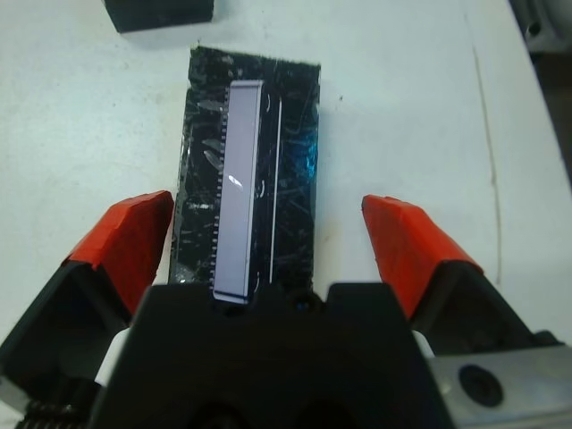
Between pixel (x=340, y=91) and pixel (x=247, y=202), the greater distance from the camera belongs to pixel (x=340, y=91).
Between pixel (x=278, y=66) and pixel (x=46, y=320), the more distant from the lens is pixel (x=278, y=66).
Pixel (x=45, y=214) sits 11.2 centimetres from the camera.
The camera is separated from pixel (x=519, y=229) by 14.9 centimetres.
